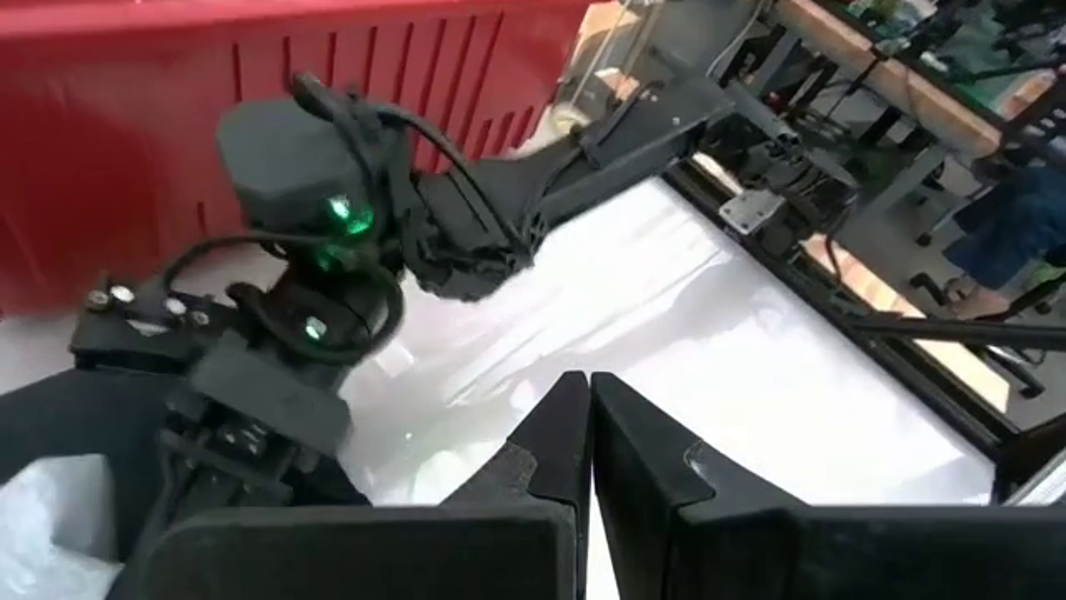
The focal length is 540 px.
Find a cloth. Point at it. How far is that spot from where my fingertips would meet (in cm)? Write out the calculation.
Where the fingertips would meet: pixel (587, 399), depth: about 11.0 cm
Cloth: pixel (1011, 222), depth: about 199.7 cm
Forward = object depth - fingertip depth = 199.7 - 11.0 = 188.7 cm
Right of the fingertips: about 176.6 cm
Down from the fingertips: about -32.8 cm
Distance = sqrt(forward^2 + right^2 + down^2) = sqrt(188.7^2 + 176.6^2 + (-32.8)^2) = 260.5 cm
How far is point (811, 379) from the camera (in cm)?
61.0
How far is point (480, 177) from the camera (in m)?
0.307
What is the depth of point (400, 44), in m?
0.358
